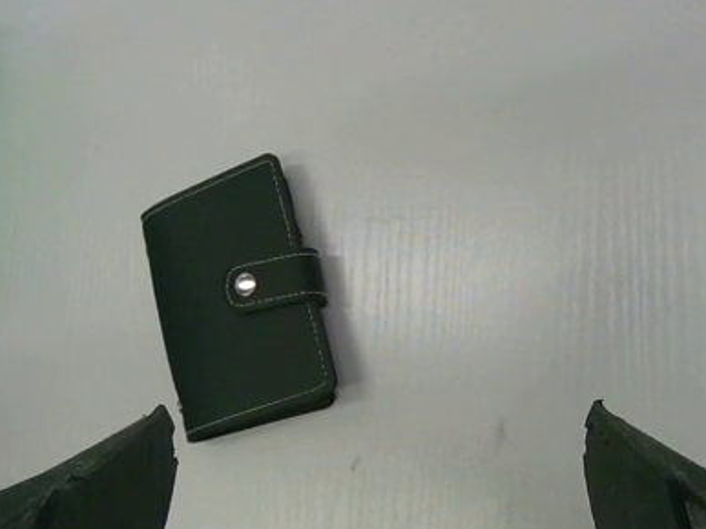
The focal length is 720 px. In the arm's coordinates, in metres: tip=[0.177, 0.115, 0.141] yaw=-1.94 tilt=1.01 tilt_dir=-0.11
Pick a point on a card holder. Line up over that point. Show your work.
Card holder: pixel (238, 280)
Spot straight below the gripper: (520, 418)
Offset right in the image ≈ -0.110 m
Offset up in the image ≈ 0.057 m
Image right, in the arm's axes = (cos(yaw), sin(yaw)) = (cos(-1.94), sin(-1.94)) = (-0.361, -0.933)
Image up, in the arm's axes = (-sin(yaw), cos(yaw)) = (0.933, -0.361)
Move = offset right · image right + offset up · image up = -0.110 · (-0.361, -0.933) + 0.057 · (0.933, -0.361) = (0.093, 0.082) m
New position = tip + move = (0.177, 0.115) + (0.093, 0.082) = (0.270, 0.197) m
Length of the move = √(0.093² + 0.082²) = 0.124 m
Already lined up (within 0.02 m)? 0.124 ≥ 0.02, so no
